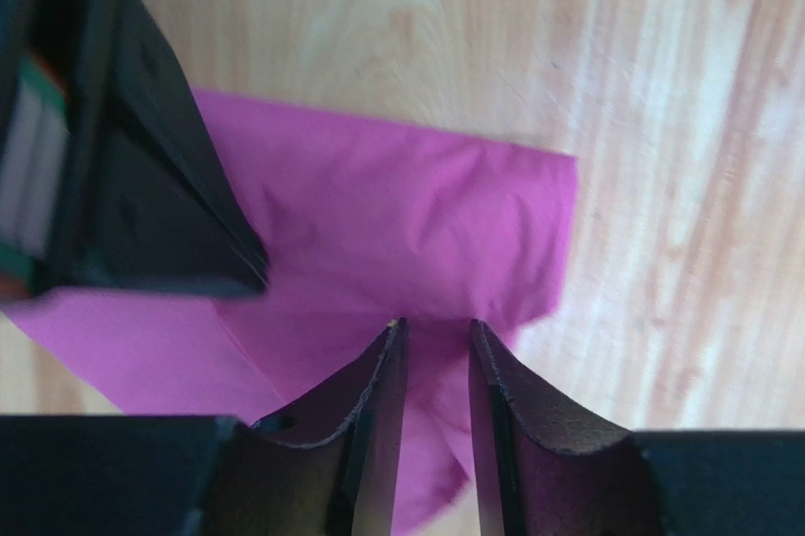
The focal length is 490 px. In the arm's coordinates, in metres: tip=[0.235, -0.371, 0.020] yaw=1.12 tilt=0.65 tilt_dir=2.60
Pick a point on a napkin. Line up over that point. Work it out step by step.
Napkin: pixel (405, 211)
Spot straight below the gripper: (437, 328)
Offset right in the picture: about -0.011 m
Offset up in the picture: about 0.038 m
Picture right, in the arm's axes = (cos(yaw), sin(yaw)) = (cos(1.12), sin(1.12)) = (0.436, 0.900)
Picture up, in the arm's axes = (-sin(yaw), cos(yaw)) = (-0.900, 0.436)
Move = offset right * picture right + offset up * picture up = -0.011 * (0.436, 0.900) + 0.038 * (-0.900, 0.436) = (-0.039, 0.007) m
Goal = tip + move = (0.235, -0.371) + (-0.039, 0.007) = (0.196, -0.364) m
Distance to move = sqrt((-0.039)^2 + 0.007^2) = 0.040 m
Lined up already (within 0.02 m)? 0.040 >= 0.02, so no
